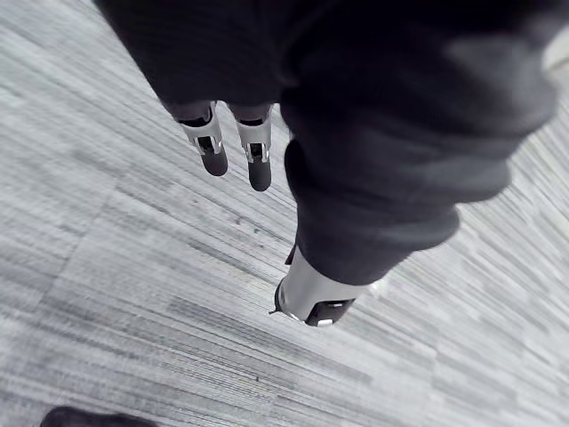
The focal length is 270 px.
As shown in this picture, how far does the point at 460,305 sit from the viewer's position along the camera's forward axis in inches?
38.62

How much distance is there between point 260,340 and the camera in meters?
0.613

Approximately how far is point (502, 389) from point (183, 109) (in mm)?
1421

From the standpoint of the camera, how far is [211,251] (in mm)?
585

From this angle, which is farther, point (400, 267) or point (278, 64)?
point (400, 267)

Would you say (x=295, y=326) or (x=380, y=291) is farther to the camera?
(x=380, y=291)

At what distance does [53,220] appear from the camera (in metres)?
0.467

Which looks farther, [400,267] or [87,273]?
[400,267]

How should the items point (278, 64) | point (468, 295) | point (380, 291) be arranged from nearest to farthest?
point (278, 64)
point (380, 291)
point (468, 295)

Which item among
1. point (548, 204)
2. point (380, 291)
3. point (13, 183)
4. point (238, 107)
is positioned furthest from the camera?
point (548, 204)

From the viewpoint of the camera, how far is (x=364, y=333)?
2.495ft

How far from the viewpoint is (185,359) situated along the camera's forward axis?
53.4 cm

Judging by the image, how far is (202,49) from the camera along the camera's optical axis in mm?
75

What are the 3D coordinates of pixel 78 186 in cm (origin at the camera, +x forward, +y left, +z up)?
(49.0, 38.6, 6.8)

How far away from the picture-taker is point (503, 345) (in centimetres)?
106.9

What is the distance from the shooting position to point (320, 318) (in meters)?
0.139

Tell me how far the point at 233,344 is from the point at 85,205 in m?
0.395

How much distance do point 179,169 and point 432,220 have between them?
0.584 m

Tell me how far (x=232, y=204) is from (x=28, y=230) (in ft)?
1.156

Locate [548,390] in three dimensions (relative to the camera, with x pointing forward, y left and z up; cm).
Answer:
(118.2, -114.6, -74.5)

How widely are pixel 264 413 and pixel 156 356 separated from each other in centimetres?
26.9

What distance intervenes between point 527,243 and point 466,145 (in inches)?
65.19

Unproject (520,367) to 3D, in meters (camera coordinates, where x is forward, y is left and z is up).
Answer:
(1.102, -0.943, -0.592)
